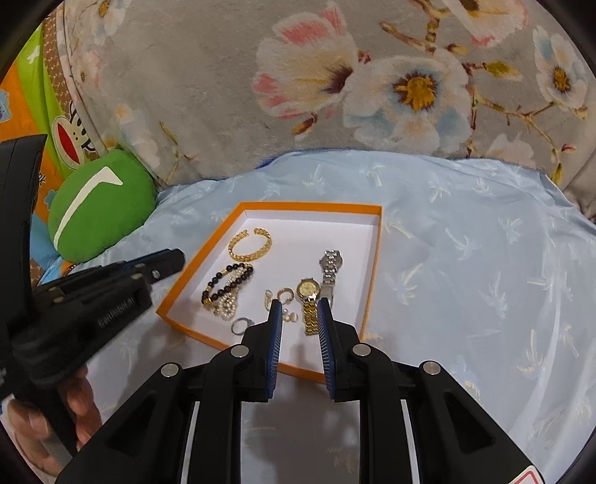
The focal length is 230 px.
How far is the spot at pixel x=291, y=132 from the spot at pixel x=284, y=145 in centimeters? 3.2
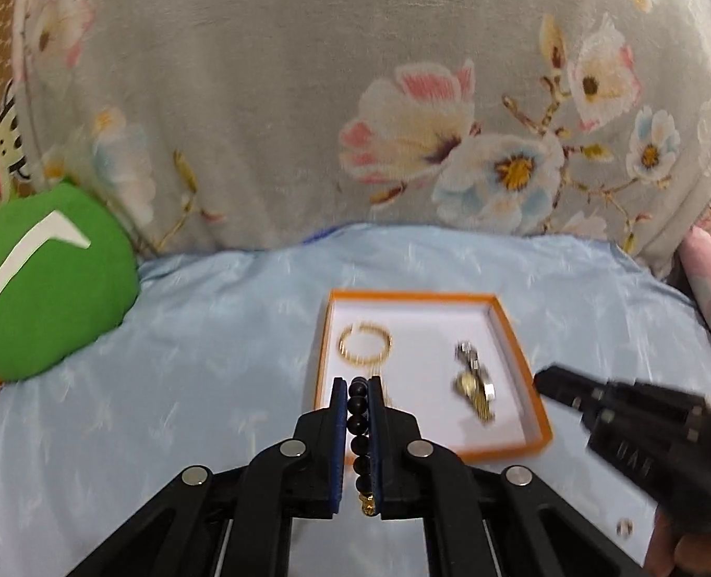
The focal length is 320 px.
How far is the spot at pixel x=95, y=356 from the spot at pixel x=253, y=408 in centimeters? 23.6
